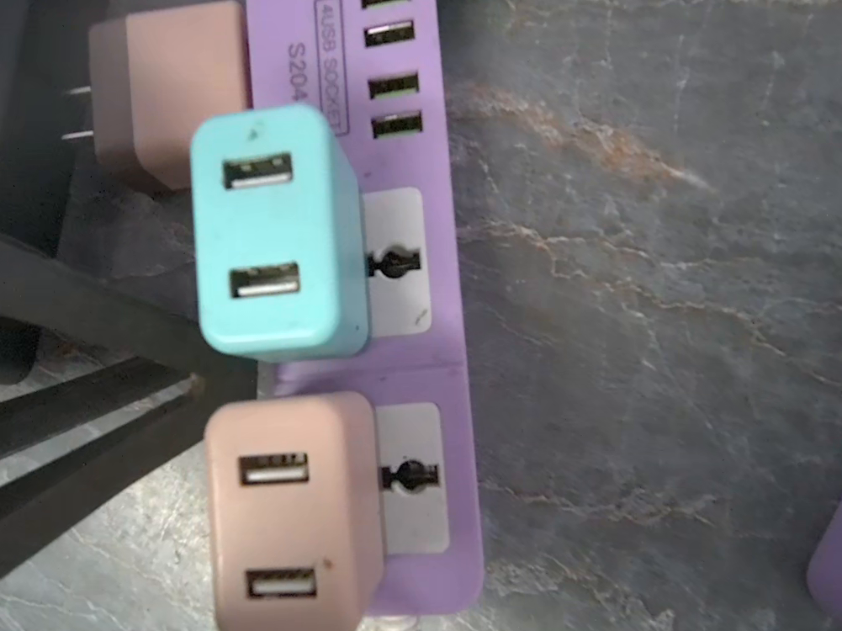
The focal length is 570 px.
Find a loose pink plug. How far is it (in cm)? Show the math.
Pixel: (170, 93)
Edge pixels: (91, 103), (249, 93)
Apparent span = √((249 - 91)² + (103 - 93)²) = 158 px
Real span ≈ 4.6 cm
Distance = focal length × real span / apparent span = 570 × 4.6 / 158 = 16.6 cm
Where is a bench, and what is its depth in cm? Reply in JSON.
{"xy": [721, 241], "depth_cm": 15.7}
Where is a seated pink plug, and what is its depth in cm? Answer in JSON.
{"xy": [288, 520], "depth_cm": 9.8}
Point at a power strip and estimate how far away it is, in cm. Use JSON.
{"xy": [450, 373], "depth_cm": 13.8}
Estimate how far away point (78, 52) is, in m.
0.182
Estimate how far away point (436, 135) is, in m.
0.141
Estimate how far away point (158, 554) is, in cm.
18.1
